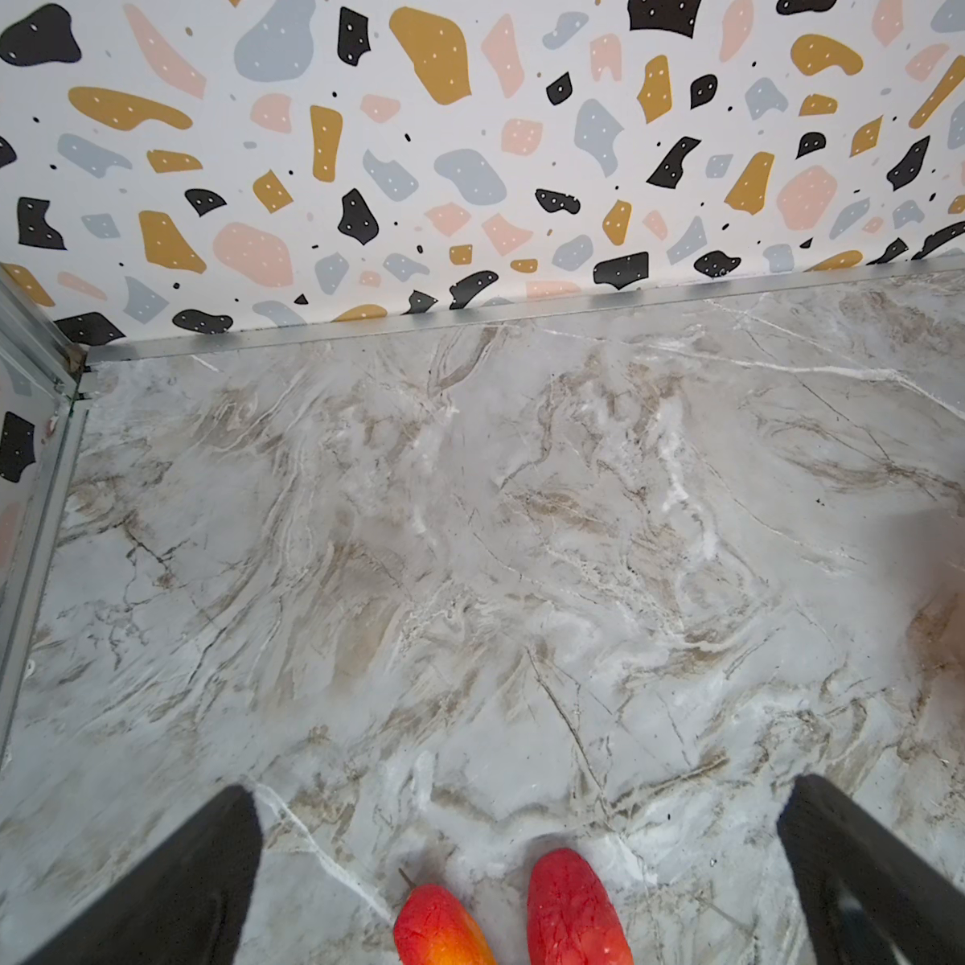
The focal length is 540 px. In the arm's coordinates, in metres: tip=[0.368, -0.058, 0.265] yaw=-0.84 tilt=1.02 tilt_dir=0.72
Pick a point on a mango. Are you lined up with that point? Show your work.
Mango: at (438, 927)
Going straight down, the gripper lands at: (507, 850)
Offset right in the picture ≈ -0.034 m
Offset up in the picture ≈ -0.031 m
Picture right, in the arm's axes = (cos(yaw), sin(yaw)) = (cos(-0.84), sin(-0.84)) = (0.667, -0.745)
Picture up, in the arm's axes = (-sin(yaw), cos(yaw)) = (0.745, 0.667)
Move = offset right × picture right + offset up × picture up = -0.034 × (0.667, -0.745) + (-0.031) × (0.745, 0.667) = (-0.046, 0.005) m
New position = tip + move = (0.368, -0.058) + (-0.046, 0.005) = (0.322, -0.053) m
Length of the move = √((-0.046)² + 0.005²) = 0.046 m
Lined up (within 0.02 m)? 0.046 ≥ 0.02, so no
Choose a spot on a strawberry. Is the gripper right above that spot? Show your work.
Strawberry: at (576, 911)
Going straight down, the gripper lands at: (507, 850)
Offset right in the picture ≈ 0.035 m
Offset up in the picture ≈ -0.026 m
Picture right, in the arm's axes = (cos(yaw), sin(yaw)) = (cos(-0.84), sin(-0.84)) = (0.667, -0.745)
Picture up, in the arm's axes = (-sin(yaw), cos(yaw)) = (0.745, 0.667)
Move = offset right × picture right + offset up × picture up = 0.035 × (0.667, -0.745) + (-0.026) × (0.745, 0.667) = (0.004, -0.043) m
New position = tip + move = (0.368, -0.058) + (0.004, -0.043) = (0.372, -0.101) m
Length of the move = √(0.004² + (-0.043)²) = 0.043 m
Lined up (within 0.02 m)? 0.043 ≥ 0.02, so no
